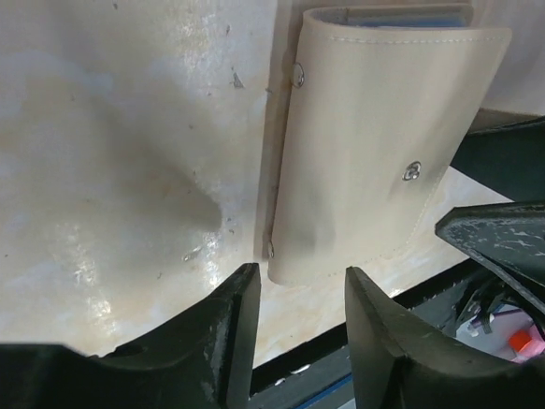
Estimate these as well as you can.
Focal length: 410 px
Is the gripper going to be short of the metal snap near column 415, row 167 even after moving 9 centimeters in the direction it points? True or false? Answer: false
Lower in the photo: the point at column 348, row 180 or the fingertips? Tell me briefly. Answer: The fingertips are lower in the photo.
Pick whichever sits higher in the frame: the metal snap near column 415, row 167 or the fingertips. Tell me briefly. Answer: In the frame, the metal snap near column 415, row 167 appears higher than the fingertips.
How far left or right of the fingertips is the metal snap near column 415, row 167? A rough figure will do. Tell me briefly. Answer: 4 centimeters right, approximately.
